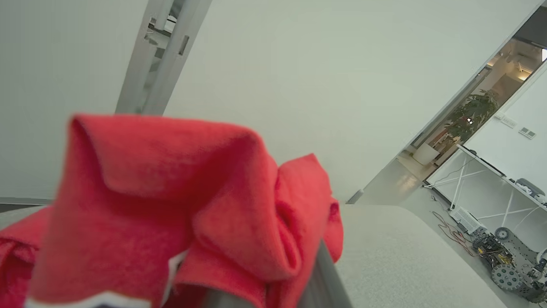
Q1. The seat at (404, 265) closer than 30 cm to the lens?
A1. No.

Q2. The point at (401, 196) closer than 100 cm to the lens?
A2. No.

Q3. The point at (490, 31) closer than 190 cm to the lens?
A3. Yes.

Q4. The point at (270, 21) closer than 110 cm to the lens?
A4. Yes.

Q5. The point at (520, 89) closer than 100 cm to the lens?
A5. No.

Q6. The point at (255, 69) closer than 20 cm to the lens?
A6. No.

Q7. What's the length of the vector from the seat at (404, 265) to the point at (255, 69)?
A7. 50.9 cm.

